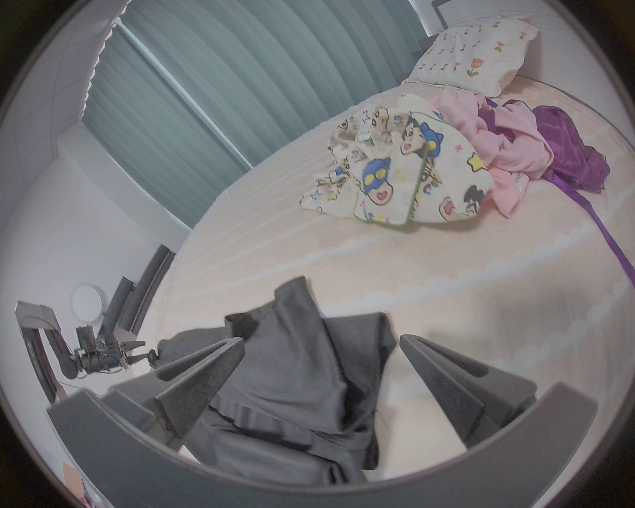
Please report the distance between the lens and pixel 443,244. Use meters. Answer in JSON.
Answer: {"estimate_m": 0.146}
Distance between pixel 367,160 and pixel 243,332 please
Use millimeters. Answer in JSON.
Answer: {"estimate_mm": 296}
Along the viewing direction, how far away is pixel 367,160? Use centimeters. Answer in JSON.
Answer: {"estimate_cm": 21.9}
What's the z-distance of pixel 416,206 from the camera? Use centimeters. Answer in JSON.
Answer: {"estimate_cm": 14.4}
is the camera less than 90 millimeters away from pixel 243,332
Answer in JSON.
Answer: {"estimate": false}
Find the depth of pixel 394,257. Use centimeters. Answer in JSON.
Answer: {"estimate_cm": 17.0}
